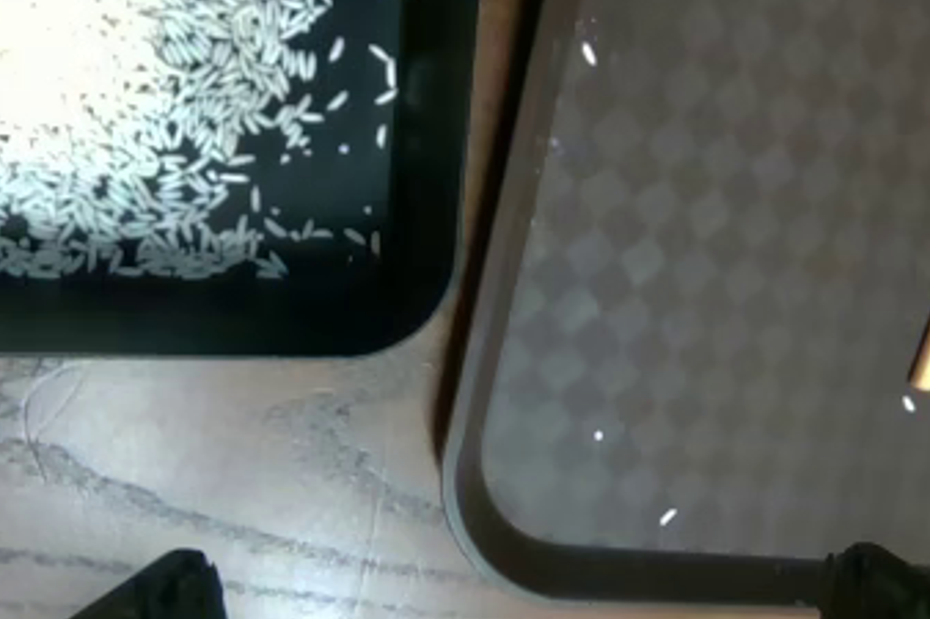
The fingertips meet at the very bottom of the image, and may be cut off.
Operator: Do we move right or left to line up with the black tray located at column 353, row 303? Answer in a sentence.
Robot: From the hand's current position, the black tray located at column 353, row 303 is to the left.
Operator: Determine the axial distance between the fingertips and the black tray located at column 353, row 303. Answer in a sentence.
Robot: The gripper's remaining advance to be level with the black tray located at column 353, row 303 is 13.5 cm.
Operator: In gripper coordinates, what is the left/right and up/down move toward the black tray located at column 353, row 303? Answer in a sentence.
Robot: The alignment correction needed for the black tray located at column 353, row 303 in the gripper frame is 4.2 cm left and 3.5 cm down.
